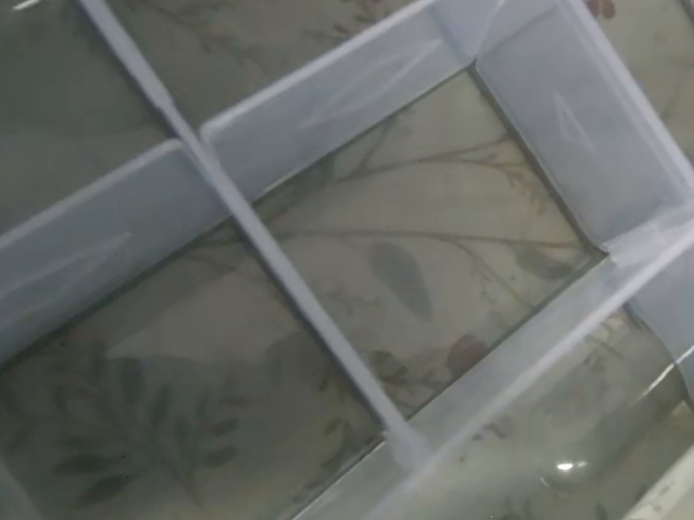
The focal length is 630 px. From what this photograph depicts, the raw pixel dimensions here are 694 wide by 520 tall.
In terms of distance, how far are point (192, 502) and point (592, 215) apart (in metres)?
0.116

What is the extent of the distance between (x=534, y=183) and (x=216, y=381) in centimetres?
9.3

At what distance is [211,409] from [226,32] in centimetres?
8.6

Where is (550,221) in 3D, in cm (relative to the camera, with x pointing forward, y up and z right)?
(17.0, 1.0, 5.7)

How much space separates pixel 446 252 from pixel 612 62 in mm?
67

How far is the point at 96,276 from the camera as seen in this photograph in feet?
0.489

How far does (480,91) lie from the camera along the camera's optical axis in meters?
0.174

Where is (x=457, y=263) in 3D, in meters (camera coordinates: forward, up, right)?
(0.168, -0.001, 0.030)

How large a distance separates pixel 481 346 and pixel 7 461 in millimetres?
105

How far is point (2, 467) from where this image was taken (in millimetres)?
160

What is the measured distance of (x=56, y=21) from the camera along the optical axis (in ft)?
0.570

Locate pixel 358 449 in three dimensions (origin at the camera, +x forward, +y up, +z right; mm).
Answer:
(161, -44, 4)

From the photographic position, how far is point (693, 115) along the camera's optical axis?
0.175 meters

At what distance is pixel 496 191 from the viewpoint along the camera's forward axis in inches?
6.72

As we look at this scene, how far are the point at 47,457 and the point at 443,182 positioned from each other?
0.348ft

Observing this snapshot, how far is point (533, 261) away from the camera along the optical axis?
0.168 metres

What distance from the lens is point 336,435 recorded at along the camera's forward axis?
162 millimetres

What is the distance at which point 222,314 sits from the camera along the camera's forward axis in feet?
0.543
